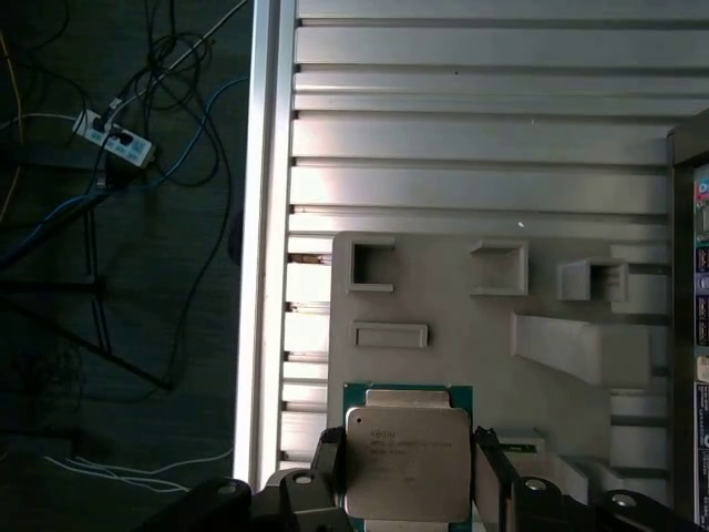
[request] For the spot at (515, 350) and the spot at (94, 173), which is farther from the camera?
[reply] the spot at (94, 173)
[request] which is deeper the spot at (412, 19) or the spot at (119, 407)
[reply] the spot at (119, 407)
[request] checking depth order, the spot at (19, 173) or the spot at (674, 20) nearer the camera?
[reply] the spot at (674, 20)
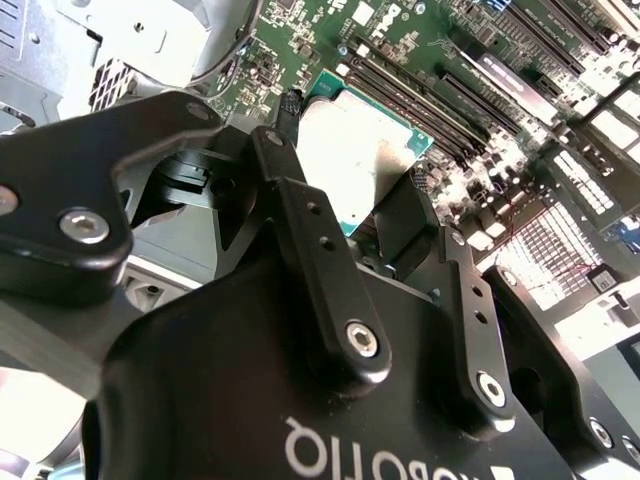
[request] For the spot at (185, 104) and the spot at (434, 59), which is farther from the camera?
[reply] the spot at (434, 59)
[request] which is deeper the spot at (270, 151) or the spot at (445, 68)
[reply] the spot at (445, 68)
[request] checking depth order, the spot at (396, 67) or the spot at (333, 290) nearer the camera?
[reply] the spot at (333, 290)
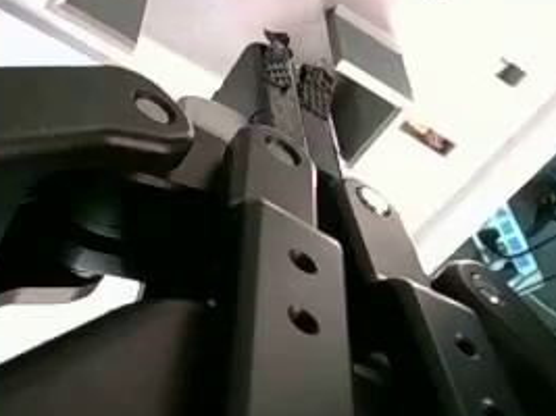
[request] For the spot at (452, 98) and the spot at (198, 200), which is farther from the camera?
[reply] the spot at (452, 98)
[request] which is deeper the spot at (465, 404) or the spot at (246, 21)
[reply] the spot at (246, 21)
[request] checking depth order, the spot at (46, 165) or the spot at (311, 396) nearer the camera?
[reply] the spot at (311, 396)
